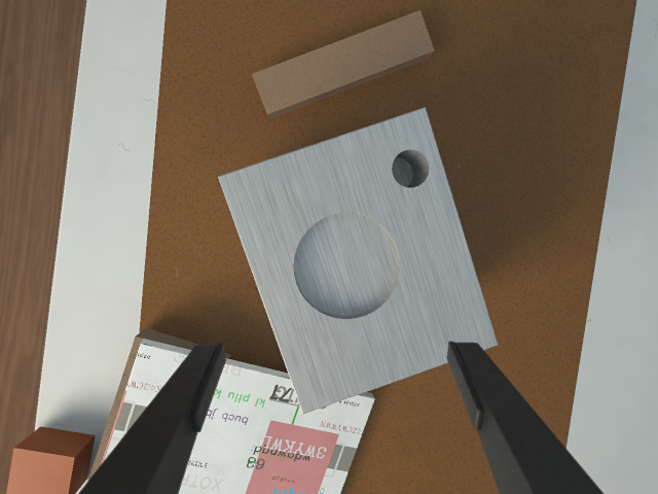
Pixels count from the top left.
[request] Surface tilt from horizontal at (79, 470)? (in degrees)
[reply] 90°.
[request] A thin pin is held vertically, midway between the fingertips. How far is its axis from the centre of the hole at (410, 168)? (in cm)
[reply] 6.6 cm.
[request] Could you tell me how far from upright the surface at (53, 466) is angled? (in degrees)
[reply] 90°.
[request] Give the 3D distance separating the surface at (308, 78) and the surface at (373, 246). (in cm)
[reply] 10.6 cm.
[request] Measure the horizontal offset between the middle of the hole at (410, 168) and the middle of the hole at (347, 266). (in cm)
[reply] 4.8 cm.
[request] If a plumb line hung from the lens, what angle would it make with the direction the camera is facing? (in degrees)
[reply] 6°.
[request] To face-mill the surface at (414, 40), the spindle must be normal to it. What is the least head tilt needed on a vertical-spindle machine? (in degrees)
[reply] 0°.
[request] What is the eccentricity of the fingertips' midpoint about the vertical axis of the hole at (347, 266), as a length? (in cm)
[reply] 1.8 cm.
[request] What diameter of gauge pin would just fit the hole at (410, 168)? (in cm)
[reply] 1.6 cm.
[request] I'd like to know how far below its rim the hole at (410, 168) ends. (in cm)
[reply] 2.6 cm.
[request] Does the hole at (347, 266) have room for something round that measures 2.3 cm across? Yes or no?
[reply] Yes.
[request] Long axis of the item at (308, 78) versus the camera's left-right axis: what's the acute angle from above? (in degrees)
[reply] 21°.
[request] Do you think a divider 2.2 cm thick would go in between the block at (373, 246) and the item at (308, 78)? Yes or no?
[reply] Yes.
